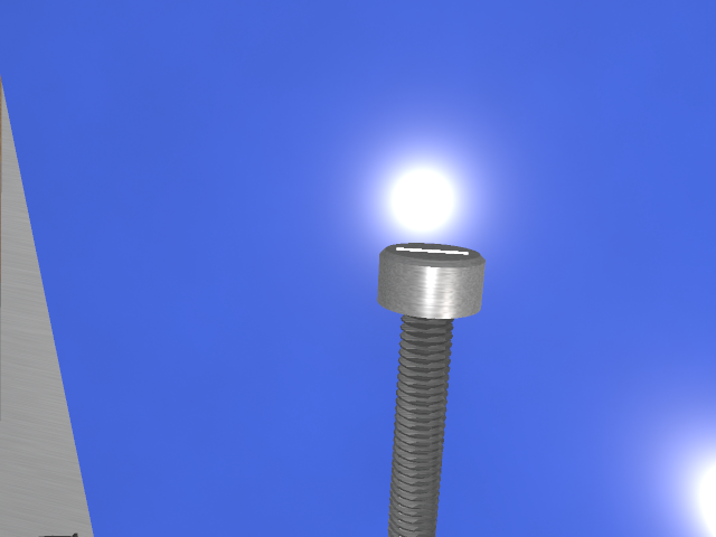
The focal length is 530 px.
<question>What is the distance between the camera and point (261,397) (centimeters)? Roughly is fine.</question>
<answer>Roughly 23 cm.</answer>
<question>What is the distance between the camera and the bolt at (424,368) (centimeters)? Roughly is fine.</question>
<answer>Roughly 19 cm.</answer>
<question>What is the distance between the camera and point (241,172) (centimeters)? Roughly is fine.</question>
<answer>Roughly 21 cm.</answer>
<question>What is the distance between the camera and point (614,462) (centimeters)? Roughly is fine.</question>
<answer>Roughly 22 cm.</answer>
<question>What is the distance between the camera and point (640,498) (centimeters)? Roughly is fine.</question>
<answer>Roughly 22 cm.</answer>
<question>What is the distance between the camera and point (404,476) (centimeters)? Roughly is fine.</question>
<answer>Roughly 21 cm.</answer>
